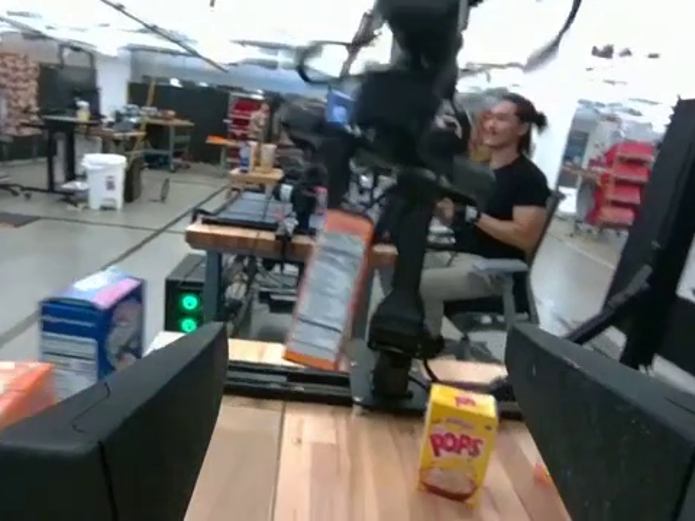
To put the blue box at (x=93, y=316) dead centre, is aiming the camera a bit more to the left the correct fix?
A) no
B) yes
B
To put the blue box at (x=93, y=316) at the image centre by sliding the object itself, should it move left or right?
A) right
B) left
A
